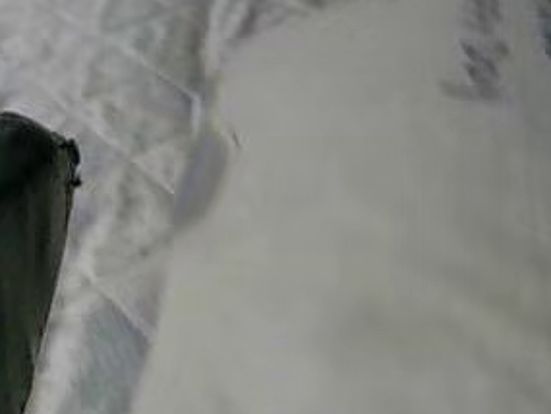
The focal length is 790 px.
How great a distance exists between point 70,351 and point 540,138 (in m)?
0.308

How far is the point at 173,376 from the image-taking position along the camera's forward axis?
1.119 feet

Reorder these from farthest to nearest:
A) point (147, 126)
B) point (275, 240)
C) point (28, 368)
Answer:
point (147, 126) > point (275, 240) > point (28, 368)

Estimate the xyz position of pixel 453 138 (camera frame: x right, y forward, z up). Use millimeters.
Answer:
(82, 361, 32)

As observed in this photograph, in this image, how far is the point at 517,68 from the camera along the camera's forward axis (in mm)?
397

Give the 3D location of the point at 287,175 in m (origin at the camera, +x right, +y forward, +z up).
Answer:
(0.006, 0.375, 0.016)

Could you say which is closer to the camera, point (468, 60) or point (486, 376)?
point (486, 376)

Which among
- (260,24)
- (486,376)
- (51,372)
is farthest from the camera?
(260,24)

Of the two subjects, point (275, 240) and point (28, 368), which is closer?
point (28, 368)

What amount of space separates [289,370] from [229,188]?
0.456 feet

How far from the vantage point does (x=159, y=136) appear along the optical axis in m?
0.654

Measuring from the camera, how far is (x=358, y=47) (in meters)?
0.446

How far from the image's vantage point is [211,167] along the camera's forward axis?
17.60 inches

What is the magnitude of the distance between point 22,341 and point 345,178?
27.0 cm

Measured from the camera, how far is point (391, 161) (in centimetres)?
35.4

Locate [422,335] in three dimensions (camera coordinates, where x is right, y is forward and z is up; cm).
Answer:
(5.3, 29.1, -4.6)

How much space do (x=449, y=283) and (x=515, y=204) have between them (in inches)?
1.92

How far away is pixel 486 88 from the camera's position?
386 millimetres

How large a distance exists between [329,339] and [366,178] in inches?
3.28

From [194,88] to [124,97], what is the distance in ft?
0.205

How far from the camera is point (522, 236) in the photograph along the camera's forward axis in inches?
12.23

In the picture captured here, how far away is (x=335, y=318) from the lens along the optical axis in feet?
0.982

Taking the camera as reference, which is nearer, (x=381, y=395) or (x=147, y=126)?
(x=381, y=395)
